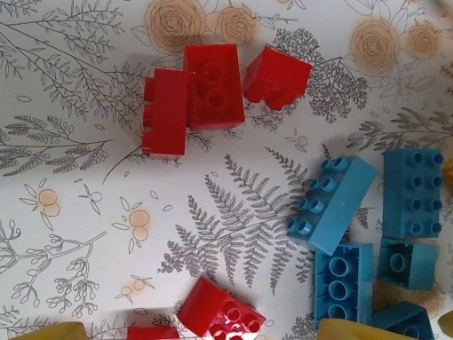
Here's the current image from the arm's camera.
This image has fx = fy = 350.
### To get the small blue plastic brick located at (336, 194) over to the long blue brick located at (407, 319), would it have to go right or left in the image?
Right.

### Which direction in the image, down or up, should the small blue plastic brick located at (336, 194) be moved toward the long blue brick located at (407, 319)?
Down.

